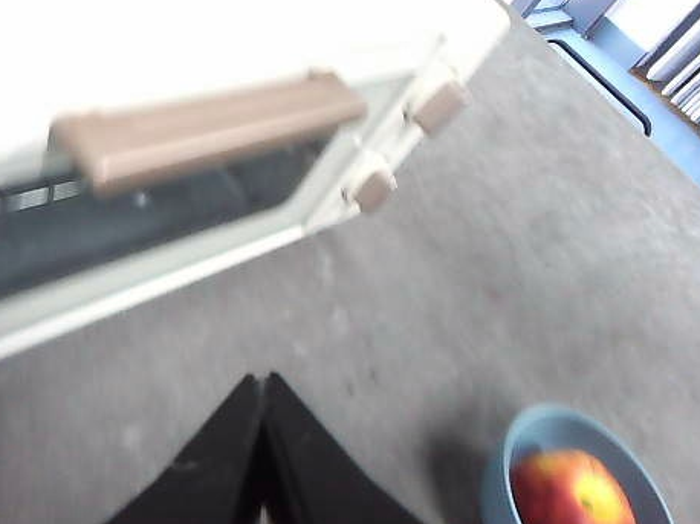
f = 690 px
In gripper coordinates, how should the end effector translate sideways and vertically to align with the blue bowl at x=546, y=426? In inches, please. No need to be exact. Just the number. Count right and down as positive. 7, 8
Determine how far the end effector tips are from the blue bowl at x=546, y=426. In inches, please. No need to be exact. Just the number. 15
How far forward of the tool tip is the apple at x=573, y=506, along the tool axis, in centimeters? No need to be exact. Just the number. 20
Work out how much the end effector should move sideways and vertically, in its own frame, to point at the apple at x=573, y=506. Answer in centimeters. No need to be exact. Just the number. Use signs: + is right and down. 17, 21
